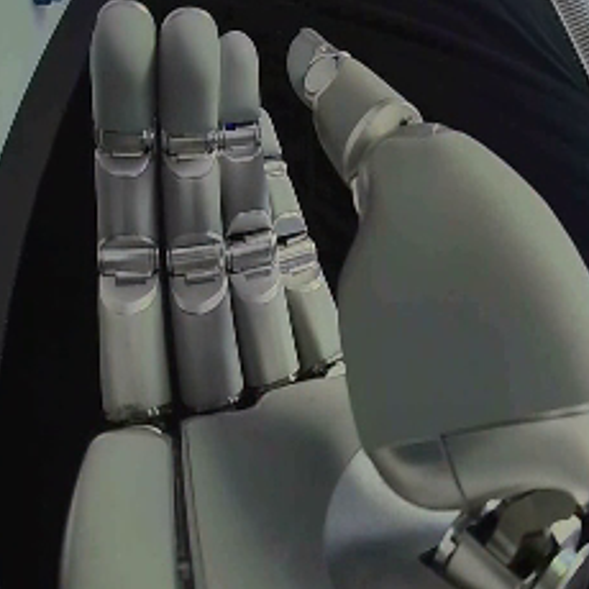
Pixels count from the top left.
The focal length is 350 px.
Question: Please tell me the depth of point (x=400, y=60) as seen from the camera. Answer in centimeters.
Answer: Close to 80.1 cm.

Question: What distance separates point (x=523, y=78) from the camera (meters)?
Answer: Its depth is about 0.895 m.

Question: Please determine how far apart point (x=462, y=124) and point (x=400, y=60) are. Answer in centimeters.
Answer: 22.4 cm

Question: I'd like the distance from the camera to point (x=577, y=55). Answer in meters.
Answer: The camera is 1.031 m from point (x=577, y=55).

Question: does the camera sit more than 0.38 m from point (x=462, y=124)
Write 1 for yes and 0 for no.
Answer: 1

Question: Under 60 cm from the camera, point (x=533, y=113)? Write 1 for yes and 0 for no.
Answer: 0

